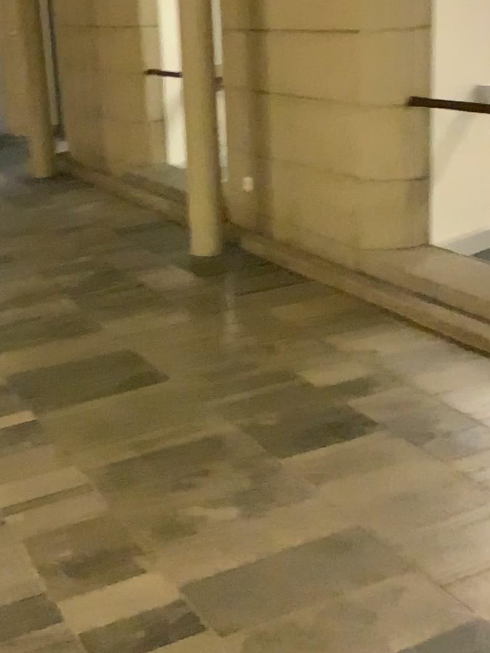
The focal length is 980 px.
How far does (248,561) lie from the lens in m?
2.79

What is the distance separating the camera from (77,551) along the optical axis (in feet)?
9.35

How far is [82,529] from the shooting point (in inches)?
117

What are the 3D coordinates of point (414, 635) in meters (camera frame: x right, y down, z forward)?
(0.41, 0.74, 2.47)

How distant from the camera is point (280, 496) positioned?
10.2ft

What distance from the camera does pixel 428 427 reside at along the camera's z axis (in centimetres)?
354

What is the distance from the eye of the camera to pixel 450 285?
4722mm

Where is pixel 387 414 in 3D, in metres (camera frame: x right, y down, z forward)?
(0.52, 0.32, 3.66)

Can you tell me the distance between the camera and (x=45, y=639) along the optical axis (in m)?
2.48

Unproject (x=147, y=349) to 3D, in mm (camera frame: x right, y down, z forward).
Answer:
(-432, 101, 4319)

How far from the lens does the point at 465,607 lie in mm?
2565

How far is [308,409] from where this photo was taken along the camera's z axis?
3718mm
